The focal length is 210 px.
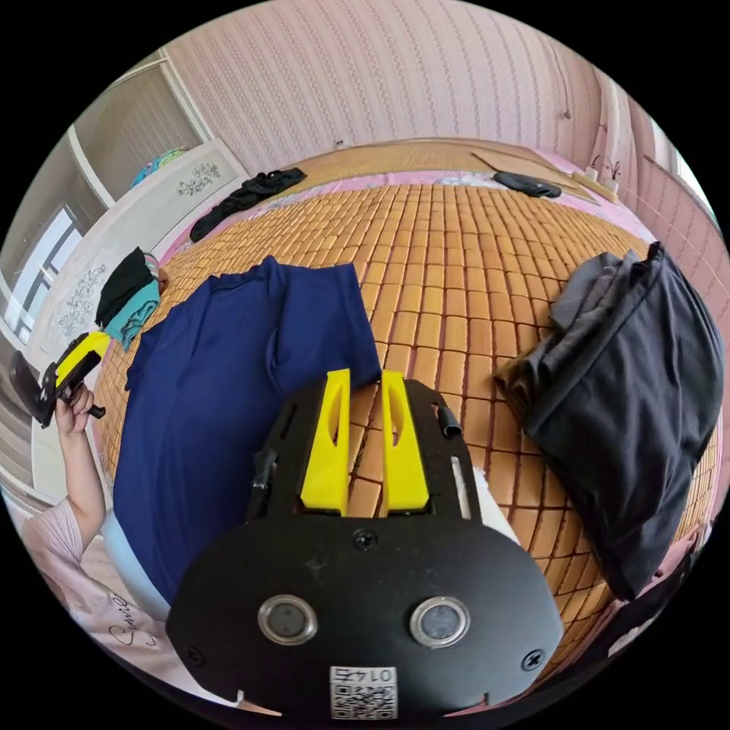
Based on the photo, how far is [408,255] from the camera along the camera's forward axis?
10.99 inches

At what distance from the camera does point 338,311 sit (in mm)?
243

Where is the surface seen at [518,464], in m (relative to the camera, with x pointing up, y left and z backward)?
(-0.077, -0.127, -0.141)

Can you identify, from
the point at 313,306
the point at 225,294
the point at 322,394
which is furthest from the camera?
the point at 225,294

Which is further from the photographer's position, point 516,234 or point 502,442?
point 516,234

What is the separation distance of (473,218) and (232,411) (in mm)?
477

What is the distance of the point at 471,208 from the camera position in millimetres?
310

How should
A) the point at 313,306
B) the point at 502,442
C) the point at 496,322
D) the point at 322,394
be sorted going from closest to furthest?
1. the point at 322,394
2. the point at 502,442
3. the point at 496,322
4. the point at 313,306

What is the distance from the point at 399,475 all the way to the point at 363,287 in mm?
246

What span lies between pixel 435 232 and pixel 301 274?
219 mm

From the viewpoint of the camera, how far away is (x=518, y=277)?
0.219 metres

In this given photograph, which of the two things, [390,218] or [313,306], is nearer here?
[313,306]

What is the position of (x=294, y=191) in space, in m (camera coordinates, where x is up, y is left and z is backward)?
(0.689, 0.272, -0.616)

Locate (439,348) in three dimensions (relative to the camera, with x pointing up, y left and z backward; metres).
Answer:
(0.023, -0.073, -0.204)

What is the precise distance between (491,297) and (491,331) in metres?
0.049

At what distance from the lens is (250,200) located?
0.674 m

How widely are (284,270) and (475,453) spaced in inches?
13.56

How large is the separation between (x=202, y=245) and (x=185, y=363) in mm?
664

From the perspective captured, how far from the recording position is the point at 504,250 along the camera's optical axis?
0.799 feet

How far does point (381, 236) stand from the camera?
30.9 centimetres

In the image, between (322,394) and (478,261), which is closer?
(322,394)

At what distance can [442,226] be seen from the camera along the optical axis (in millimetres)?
291

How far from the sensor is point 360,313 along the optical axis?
0.766ft
